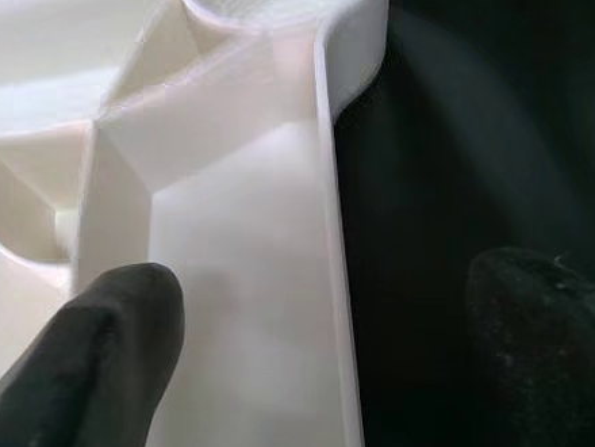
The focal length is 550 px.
Input: Straight-line distance, the point at column 452, row 84 to the point at column 502, row 169, in mm? Just the number.
Output: 29
Input: Compute the norm of the vector from the point at column 478, row 146 to the point at column 106, row 336. Use mm. Just the number.
Output: 102
Input: Compute the depth of the point at column 502, row 169 in camera coordinates. Use mm. Just the number.
Output: 132
